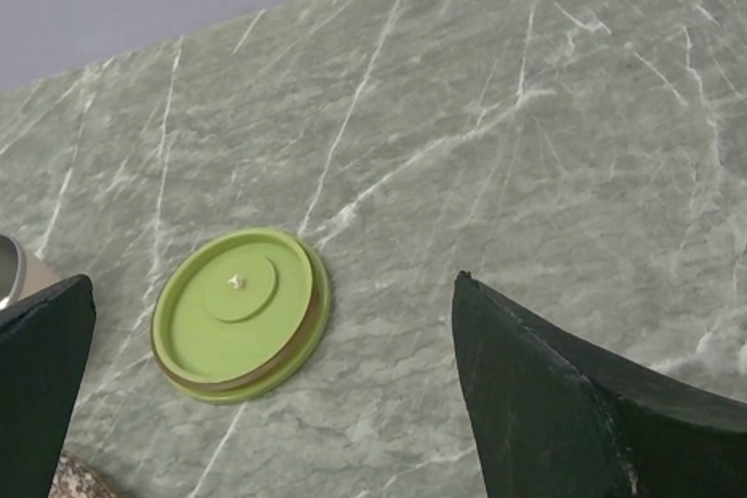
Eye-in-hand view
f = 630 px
Query: Looking at the gripper camera image, is the green lid located at (x=241, y=314) wider than 0.25 m?
Result: no
Query: Compared with the speckled plate located at (x=80, y=489), which side is the green lid located at (x=241, y=314) on in the image, left or right?
Result: right
Query: Vertical direction only, in the image: which way is the speckled plate located at (x=80, y=489) from the green lid located at (x=241, y=314), up or down?
Result: down
